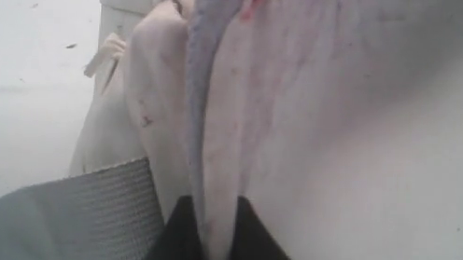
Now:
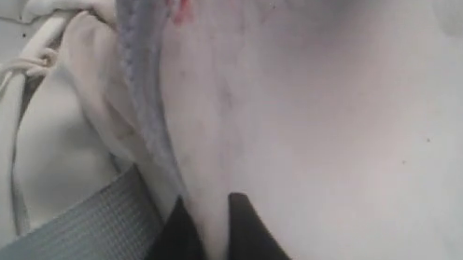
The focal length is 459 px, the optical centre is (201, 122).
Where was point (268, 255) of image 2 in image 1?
on the gripper
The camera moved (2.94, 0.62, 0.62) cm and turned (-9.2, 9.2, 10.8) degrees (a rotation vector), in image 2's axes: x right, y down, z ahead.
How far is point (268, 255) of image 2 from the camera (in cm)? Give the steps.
In image 1: it moves with the camera, so can't triangulate
Depth by eye ≈ 8.7 cm
